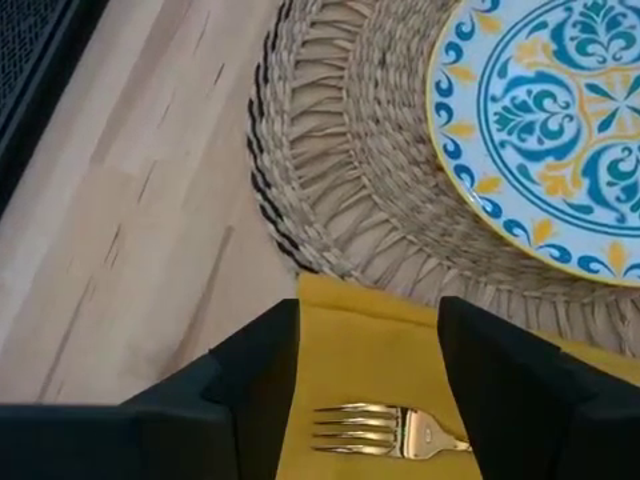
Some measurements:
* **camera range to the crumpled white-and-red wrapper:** Not found
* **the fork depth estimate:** 21.5 centimetres
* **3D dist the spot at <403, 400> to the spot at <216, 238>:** 14.9 centimetres
